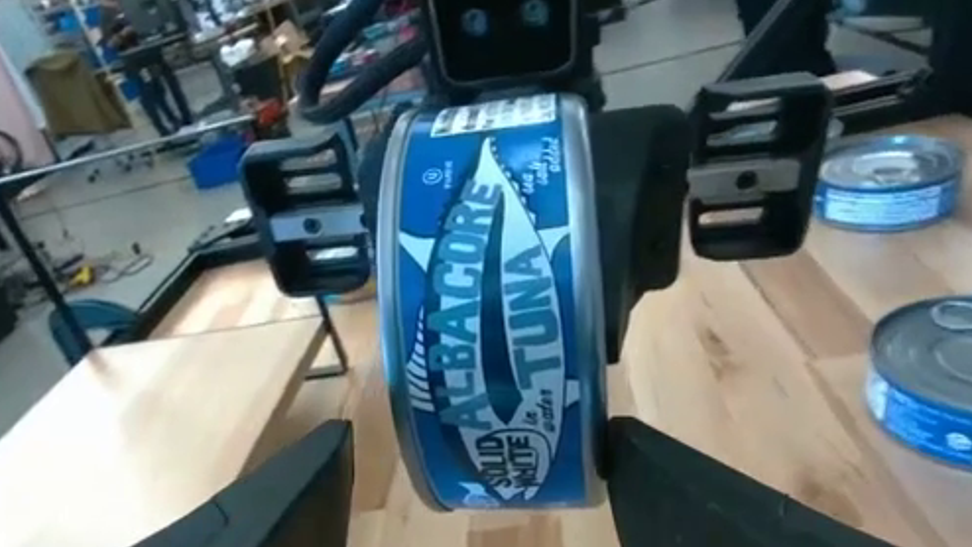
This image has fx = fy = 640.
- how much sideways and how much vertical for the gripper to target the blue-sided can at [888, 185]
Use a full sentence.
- In the plane at right angles to the fingers, the tool must move to align with the blue-sided can at [888, 185] by 0.286m right and 0.010m up.
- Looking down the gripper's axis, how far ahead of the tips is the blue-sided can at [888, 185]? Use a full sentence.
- For the fingertips to be even with the blue-sided can at [888, 185], the arm must advance 0.321m.
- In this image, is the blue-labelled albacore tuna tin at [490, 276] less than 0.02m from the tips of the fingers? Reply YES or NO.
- NO.
